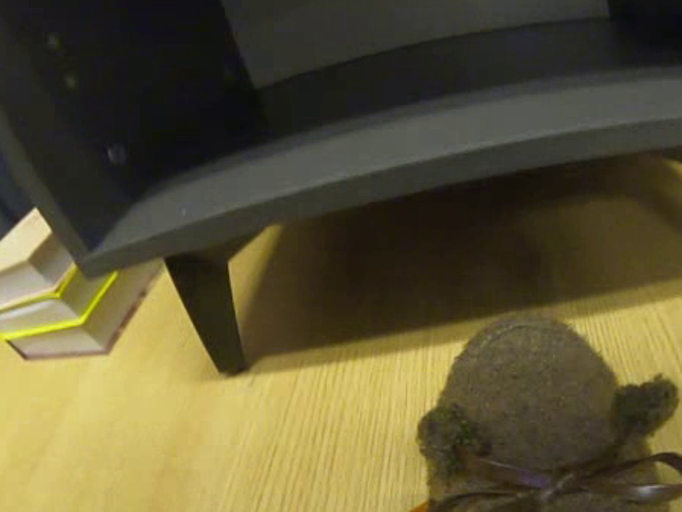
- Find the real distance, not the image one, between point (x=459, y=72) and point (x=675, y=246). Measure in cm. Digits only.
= 17.6
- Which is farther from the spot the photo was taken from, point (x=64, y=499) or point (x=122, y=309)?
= point (x=122, y=309)
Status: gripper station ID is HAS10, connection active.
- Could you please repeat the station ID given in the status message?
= It's HAS10.
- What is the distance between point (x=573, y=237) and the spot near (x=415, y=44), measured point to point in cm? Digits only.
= 27.0
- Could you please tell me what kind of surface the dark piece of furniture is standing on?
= It is standing on a light, wood-look surface.
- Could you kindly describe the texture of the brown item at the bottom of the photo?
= It looks soft and fuzzy, rather like felt or wool.
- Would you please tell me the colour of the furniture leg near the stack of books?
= The furniture leg is black.
